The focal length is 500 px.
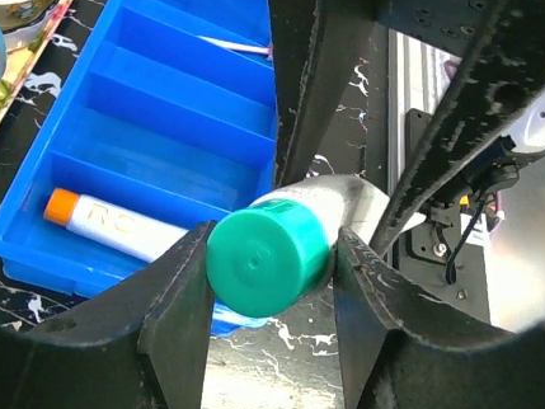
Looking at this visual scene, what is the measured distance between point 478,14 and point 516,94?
0.039m

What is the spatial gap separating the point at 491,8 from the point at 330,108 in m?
0.076

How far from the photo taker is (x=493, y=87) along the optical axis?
0.111 meters

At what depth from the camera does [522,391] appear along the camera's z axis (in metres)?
0.039

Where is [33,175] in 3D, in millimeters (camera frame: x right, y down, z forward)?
(-165, -20, 343)

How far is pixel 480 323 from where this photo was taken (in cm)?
7.6

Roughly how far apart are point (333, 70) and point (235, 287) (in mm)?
74

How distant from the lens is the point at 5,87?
1.449 feet

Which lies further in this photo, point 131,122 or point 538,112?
point 131,122

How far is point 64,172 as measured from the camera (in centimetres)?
39.5

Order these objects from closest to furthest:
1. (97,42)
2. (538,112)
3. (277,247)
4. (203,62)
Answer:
(277,247)
(97,42)
(538,112)
(203,62)

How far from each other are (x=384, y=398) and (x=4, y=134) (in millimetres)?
444

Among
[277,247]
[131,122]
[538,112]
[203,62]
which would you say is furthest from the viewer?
[203,62]

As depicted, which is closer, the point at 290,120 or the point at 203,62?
the point at 290,120

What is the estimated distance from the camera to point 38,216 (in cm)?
40.7

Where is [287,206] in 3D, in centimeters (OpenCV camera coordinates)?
(0.4, 0.0, 12.7)

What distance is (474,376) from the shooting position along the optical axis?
0.047 m

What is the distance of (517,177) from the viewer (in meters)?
0.473

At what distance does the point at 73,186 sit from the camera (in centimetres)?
40.8

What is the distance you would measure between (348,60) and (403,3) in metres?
0.025

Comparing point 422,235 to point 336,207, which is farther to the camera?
point 422,235

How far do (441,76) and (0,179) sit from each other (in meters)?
0.561

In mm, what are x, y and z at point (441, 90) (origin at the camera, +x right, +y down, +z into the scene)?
(233, -157, 671)
